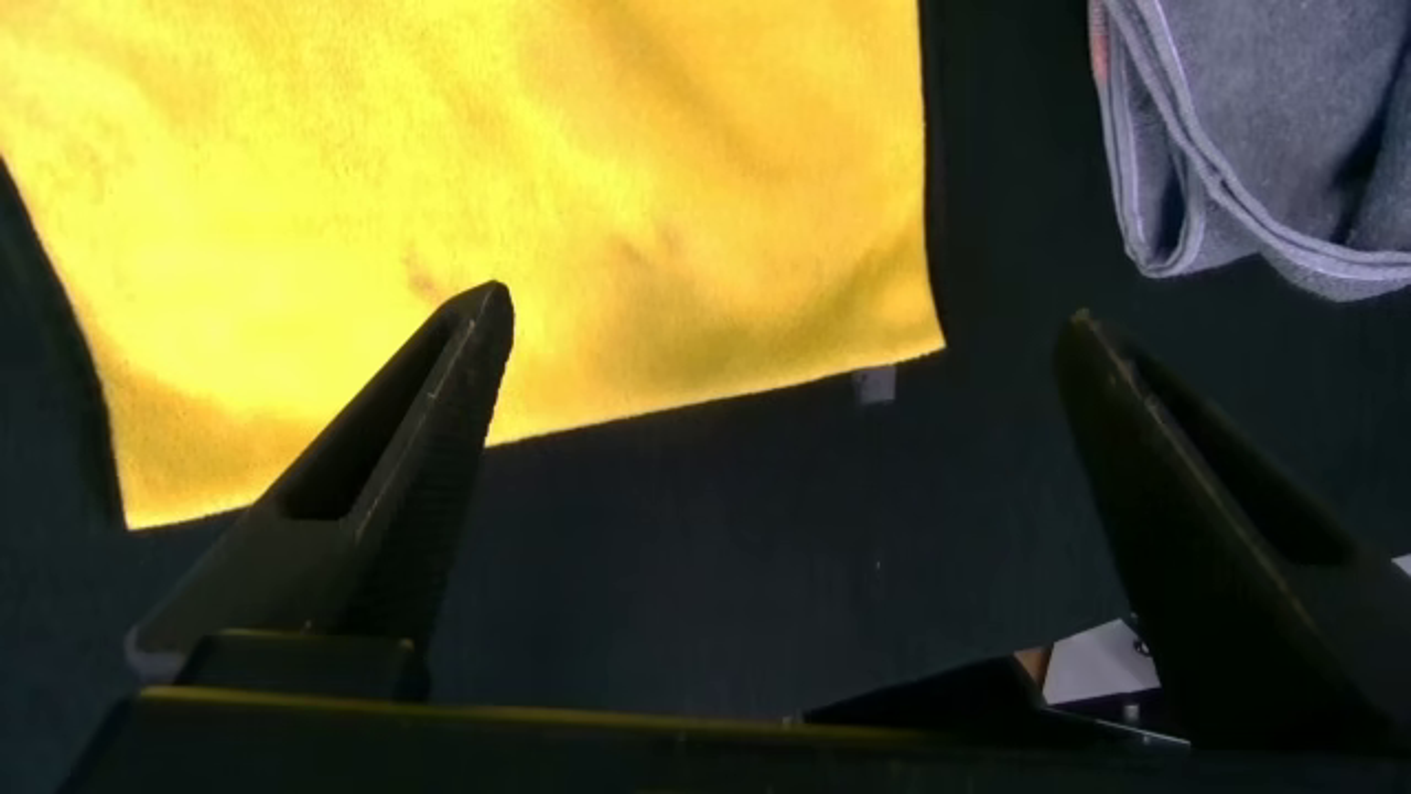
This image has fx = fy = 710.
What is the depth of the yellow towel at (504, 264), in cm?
22.8
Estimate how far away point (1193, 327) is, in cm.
31.5
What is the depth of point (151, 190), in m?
0.202
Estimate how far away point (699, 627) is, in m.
0.317
